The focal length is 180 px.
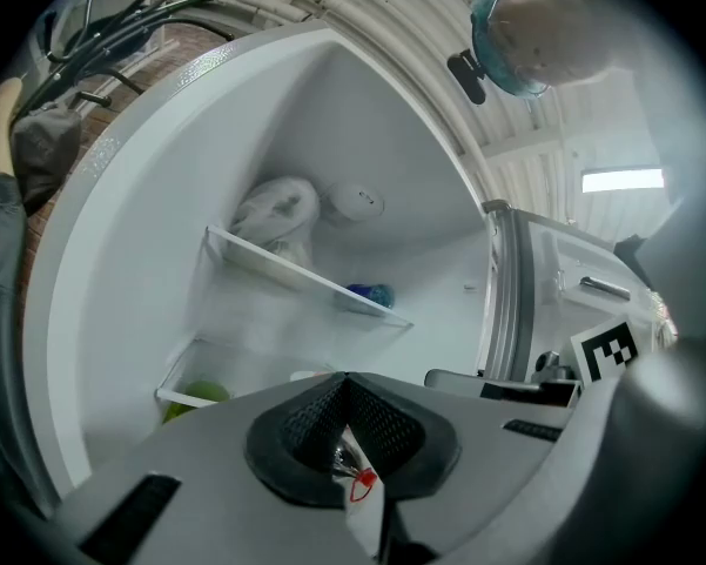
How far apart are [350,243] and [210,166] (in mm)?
467

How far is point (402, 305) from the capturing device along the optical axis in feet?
1.379

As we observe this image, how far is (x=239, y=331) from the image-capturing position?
0.398 metres

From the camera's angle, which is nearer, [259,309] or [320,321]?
[259,309]

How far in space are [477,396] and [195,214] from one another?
27.5 cm

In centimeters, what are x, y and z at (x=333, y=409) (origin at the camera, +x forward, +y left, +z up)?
(8.4, 1.1, -7.0)

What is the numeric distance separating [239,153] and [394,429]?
0.254m

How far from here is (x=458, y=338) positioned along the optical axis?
0.295 meters

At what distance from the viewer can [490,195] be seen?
1.296 meters

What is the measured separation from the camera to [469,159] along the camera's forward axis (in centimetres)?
108.4

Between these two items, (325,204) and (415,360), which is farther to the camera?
(325,204)

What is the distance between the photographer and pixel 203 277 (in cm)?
24.9

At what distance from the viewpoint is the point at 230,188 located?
18.2cm

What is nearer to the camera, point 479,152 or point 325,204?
point 325,204

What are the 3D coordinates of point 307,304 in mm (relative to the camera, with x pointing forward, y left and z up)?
(520, 138, -67)

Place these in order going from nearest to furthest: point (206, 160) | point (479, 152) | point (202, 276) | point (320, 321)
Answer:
point (206, 160)
point (202, 276)
point (320, 321)
point (479, 152)

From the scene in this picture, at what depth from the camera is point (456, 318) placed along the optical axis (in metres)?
0.314

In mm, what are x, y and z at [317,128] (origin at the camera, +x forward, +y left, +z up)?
(221, 52, 237)

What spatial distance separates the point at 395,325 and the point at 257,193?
406mm

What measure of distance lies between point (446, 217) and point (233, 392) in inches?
26.31

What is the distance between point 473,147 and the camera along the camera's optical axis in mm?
970

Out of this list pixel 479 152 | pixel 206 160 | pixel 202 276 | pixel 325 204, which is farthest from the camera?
pixel 479 152

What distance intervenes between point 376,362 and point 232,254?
1.376 ft
